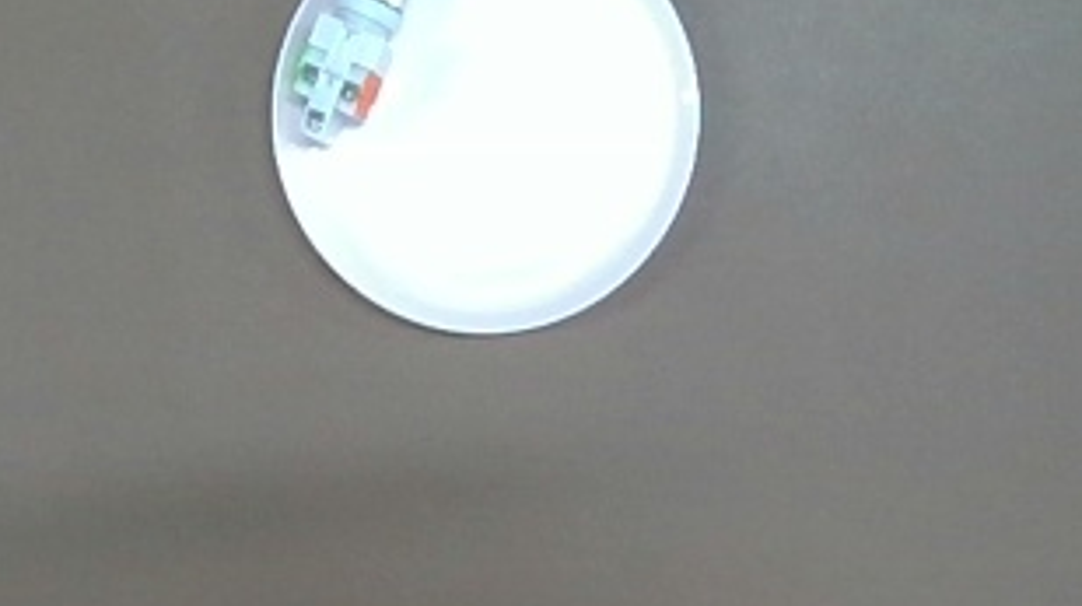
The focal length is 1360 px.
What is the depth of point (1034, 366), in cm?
60.8
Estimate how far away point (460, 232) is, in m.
0.605
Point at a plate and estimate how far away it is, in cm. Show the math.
Location: (519, 169)
Edges: (271, 115), (698, 115)
Size in the image = 698 - 271 = 427 px
Physical size: about 18.6 cm
Depth = focal length * physical size / size in the image = 1360 * 18.6 / 427 = 59.2 cm
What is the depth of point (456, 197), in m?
0.602
